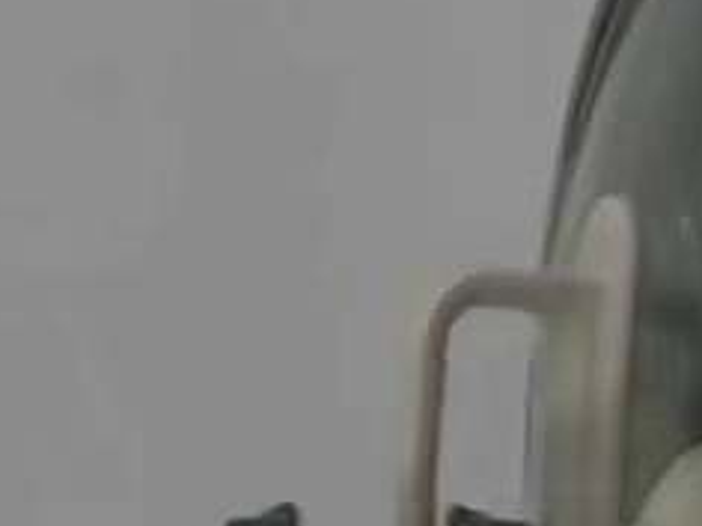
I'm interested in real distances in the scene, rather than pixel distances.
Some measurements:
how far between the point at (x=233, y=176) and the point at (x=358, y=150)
roughly 0.072 m
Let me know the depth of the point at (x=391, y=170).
roughly 0.546 m
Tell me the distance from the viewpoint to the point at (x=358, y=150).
roughly 0.548 m
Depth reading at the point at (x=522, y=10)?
roughly 0.556 m
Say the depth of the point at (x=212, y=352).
roughly 0.541 m
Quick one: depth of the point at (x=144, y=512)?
roughly 0.526 m
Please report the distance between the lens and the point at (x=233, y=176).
roughly 0.551 m
